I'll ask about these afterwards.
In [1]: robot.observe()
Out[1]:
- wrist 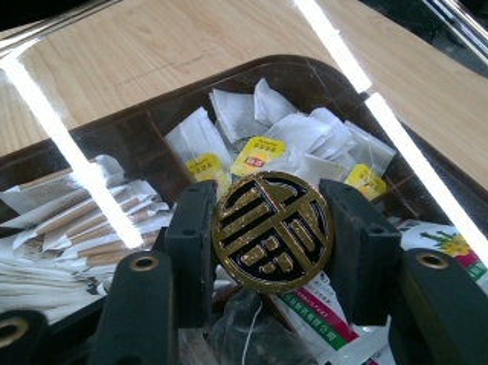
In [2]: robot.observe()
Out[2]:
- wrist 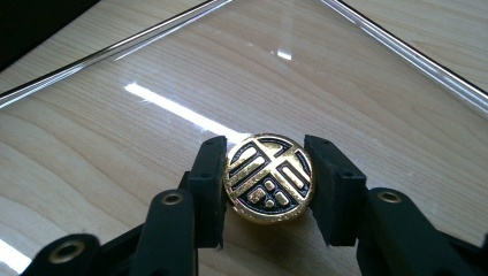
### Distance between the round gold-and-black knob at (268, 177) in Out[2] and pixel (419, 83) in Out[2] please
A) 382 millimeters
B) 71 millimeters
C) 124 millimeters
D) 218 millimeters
C)

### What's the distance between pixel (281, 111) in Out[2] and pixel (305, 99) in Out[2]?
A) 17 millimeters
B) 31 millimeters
A)

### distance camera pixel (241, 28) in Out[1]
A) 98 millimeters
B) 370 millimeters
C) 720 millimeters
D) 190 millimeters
B)

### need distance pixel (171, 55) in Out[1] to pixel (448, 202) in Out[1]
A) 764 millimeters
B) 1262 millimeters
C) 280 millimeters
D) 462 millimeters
C)

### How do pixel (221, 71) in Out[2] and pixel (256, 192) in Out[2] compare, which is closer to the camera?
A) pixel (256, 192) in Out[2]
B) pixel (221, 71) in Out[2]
A)

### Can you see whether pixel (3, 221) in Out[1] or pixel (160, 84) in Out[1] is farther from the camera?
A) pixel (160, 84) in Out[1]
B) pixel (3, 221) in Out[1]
A)

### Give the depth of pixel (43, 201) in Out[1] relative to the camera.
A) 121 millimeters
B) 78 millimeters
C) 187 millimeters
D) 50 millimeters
C)

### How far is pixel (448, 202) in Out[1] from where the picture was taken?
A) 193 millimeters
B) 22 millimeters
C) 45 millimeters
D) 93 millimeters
A)

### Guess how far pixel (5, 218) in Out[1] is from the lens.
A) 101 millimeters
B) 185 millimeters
B)

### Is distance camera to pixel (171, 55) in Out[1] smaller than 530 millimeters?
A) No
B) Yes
B)

